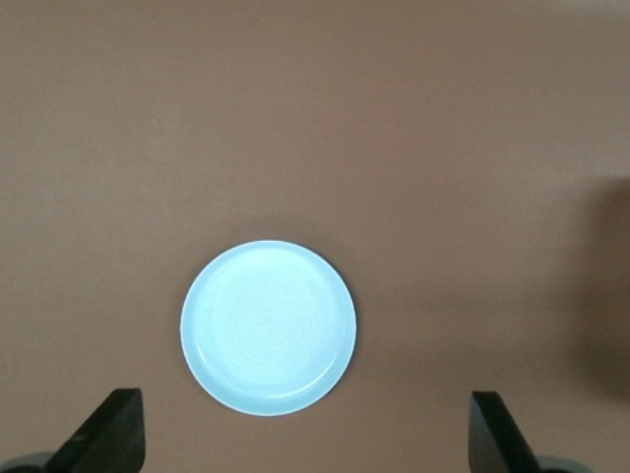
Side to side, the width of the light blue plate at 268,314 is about 18.5 centimetres.
